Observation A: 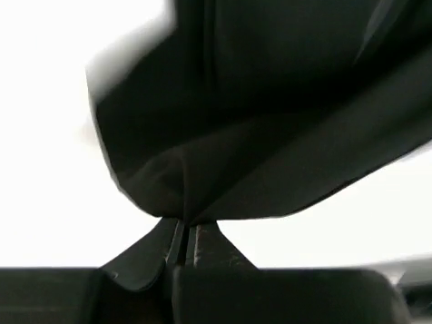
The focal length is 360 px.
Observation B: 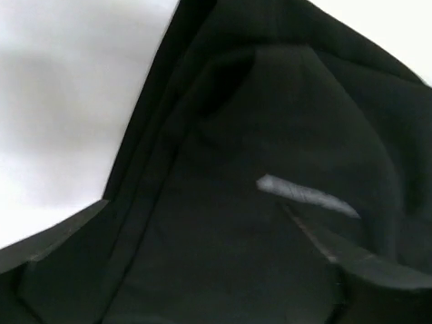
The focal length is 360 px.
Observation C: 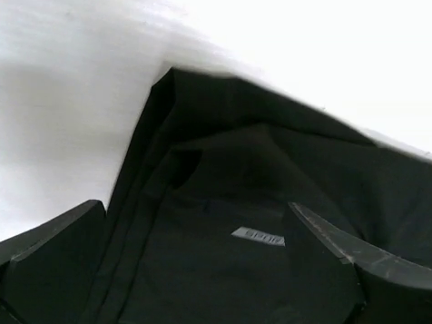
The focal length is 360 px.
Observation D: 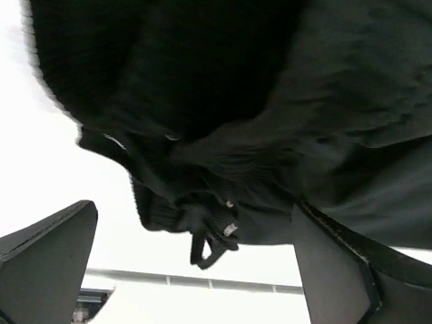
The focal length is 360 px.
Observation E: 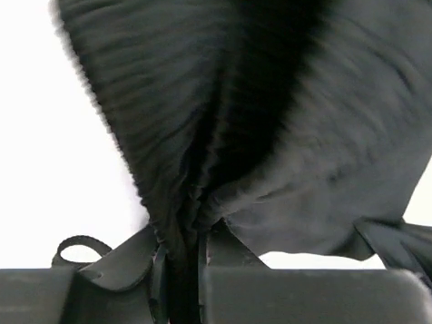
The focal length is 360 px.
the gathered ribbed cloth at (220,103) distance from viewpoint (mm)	155
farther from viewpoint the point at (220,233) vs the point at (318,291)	point at (220,233)
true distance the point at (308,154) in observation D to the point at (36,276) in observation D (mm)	118
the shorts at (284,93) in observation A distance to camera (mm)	253
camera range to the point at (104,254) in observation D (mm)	300
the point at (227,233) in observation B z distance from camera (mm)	237
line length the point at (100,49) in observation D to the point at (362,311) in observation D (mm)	116
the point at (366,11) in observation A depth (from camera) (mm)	234
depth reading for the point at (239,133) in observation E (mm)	161
